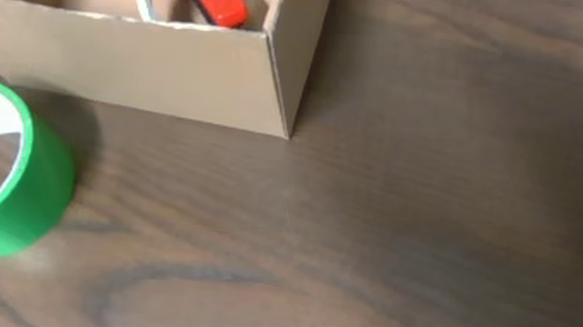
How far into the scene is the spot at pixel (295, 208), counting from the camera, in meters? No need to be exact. I'd say 0.31 m.
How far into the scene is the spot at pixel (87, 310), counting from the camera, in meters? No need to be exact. I'd say 0.29 m.
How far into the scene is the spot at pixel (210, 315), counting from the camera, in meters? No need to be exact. I'd say 0.29 m.
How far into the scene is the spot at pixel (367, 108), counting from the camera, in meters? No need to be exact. I'd say 0.33 m.
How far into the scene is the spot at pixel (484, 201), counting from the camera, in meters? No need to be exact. I'd say 0.30 m.
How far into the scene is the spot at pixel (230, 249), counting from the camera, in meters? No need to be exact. I'd say 0.30 m.
